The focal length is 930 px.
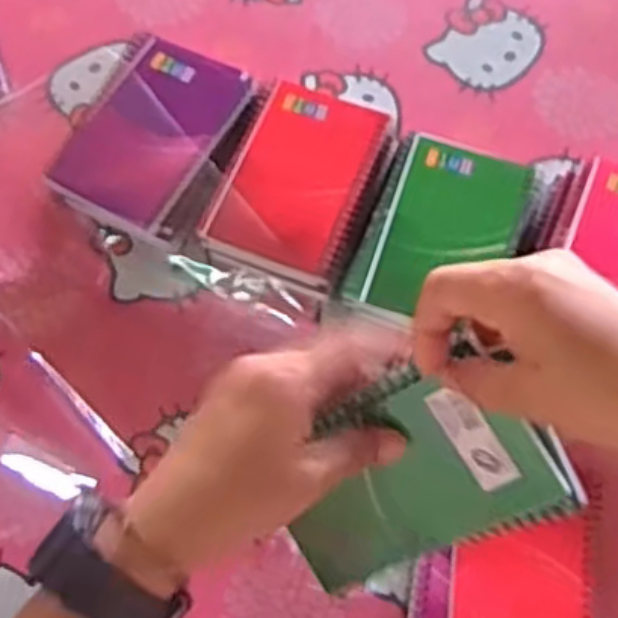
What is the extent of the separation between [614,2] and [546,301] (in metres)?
0.469

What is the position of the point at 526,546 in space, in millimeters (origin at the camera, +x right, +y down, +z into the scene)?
(125, 136, 536)

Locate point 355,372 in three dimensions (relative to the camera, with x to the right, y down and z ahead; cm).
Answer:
(2.1, 2.8, 41.8)

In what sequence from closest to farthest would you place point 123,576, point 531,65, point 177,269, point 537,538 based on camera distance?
point 123,576, point 537,538, point 177,269, point 531,65

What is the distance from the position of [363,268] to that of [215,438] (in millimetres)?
236

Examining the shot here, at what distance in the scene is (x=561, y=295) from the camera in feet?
1.097

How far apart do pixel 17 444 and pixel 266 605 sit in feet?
0.585

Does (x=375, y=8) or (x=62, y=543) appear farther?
(x=375, y=8)

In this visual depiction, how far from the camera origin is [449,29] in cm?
69.8

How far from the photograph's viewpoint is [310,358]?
1.302ft

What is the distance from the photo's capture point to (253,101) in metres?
0.633

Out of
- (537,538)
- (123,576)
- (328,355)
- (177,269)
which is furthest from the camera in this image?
(177,269)

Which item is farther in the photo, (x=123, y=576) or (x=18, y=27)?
(x=18, y=27)

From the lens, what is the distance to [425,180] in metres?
0.614

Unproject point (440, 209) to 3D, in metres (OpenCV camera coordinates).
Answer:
(0.084, -0.064, 0.604)

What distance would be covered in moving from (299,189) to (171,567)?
0.302 meters

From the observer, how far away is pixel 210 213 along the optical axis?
0.598m

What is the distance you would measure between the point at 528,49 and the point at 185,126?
264 millimetres

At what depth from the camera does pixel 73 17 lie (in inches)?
26.81

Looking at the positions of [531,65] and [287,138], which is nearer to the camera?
[287,138]

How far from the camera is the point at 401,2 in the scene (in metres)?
0.704

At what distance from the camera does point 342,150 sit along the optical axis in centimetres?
61.7
